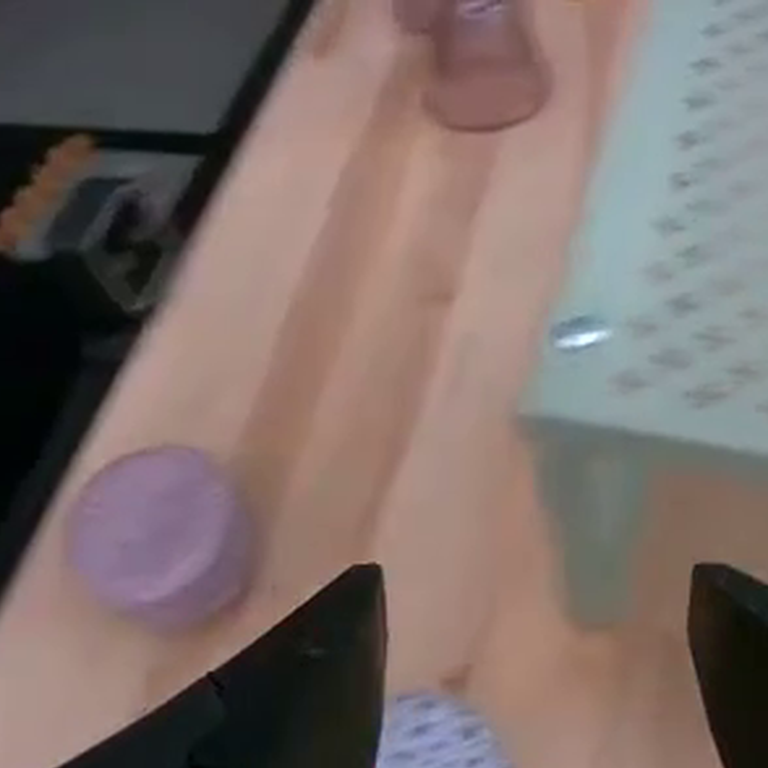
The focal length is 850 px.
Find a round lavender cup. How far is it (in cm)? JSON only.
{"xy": [163, 534], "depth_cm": 29.0}
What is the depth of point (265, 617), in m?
0.314
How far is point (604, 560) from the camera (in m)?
0.255
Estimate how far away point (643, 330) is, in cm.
19.2
